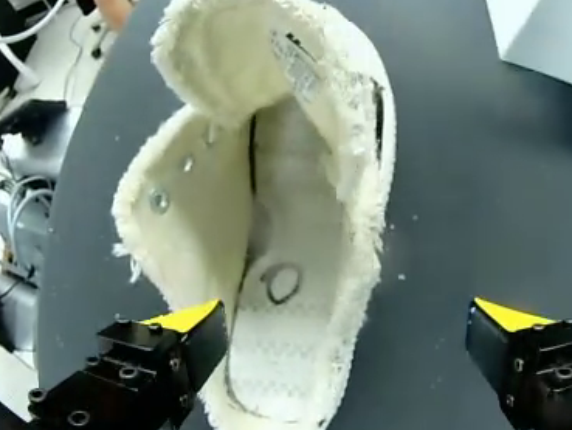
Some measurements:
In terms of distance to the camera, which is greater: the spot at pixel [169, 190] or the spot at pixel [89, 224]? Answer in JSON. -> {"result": "spot at pixel [89, 224]"}
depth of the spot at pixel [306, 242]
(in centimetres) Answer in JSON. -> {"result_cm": 19.0}
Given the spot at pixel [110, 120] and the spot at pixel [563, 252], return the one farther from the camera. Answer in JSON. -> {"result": "spot at pixel [110, 120]"}
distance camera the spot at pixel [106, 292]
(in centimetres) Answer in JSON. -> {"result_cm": 20.7}
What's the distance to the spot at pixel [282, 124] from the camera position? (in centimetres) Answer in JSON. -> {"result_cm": 21.4}
